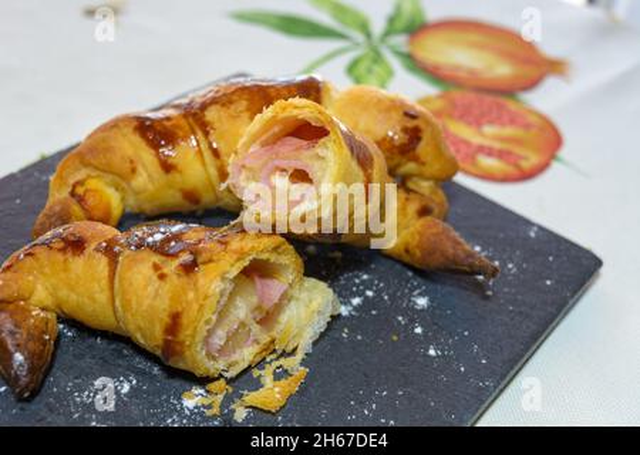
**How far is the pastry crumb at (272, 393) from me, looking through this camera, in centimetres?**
approx. 33.8cm

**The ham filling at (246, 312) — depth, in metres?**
approx. 0.345m

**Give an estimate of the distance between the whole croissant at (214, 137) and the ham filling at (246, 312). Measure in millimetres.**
approx. 60mm

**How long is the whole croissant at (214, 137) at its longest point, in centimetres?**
approx. 12.0cm

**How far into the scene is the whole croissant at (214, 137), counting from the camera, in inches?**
approx. 14.6in

